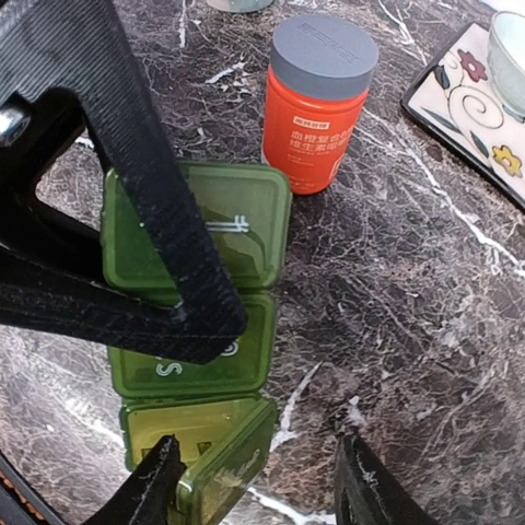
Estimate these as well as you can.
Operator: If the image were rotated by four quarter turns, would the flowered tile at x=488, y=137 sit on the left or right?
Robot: Right
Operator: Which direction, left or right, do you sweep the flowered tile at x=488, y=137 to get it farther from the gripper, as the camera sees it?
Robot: Right
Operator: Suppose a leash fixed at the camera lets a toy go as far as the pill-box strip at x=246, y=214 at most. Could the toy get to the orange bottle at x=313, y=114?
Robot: No
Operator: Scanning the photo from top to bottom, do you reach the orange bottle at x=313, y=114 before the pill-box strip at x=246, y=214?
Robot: Yes
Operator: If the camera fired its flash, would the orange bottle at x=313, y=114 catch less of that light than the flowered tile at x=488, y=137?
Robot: No
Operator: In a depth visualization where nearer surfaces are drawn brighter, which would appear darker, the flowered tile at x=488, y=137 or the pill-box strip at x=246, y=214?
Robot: The flowered tile
